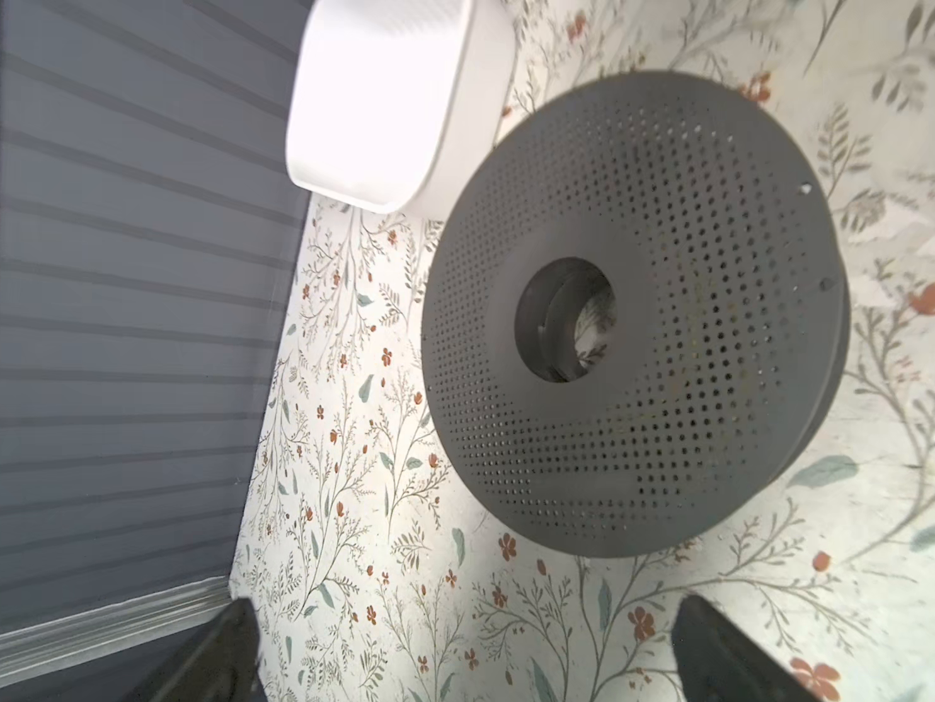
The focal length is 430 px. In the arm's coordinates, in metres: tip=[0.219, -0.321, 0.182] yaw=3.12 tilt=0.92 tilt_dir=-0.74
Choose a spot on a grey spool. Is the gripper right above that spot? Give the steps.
Grey spool: pixel (651, 190)
Spot straight below the gripper: (648, 531)
Offset right in the picture ≈ 0.009 m
Offset up in the picture ≈ 0.127 m
Picture right, in the arm's axes = (cos(yaw), sin(yaw)) = (cos(3.12), sin(3.12)) = (-1.000, 0.022)
Picture up, in the arm's axes = (-sin(yaw), cos(yaw)) = (-0.022, -1.000)
Move = offset right * picture right + offset up * picture up = 0.009 * (-1.000, 0.022) + 0.127 * (-0.022, -1.000) = (-0.012, -0.127) m
Goal = tip + move = (0.219, -0.321) + (-0.012, -0.127) = (0.207, -0.448) m
Length of the move = sqrt((-0.012)^2 + (-0.127)^2) = 0.128 m
Lined up (within 0.02 m)? 0.128 >= 0.02, so no
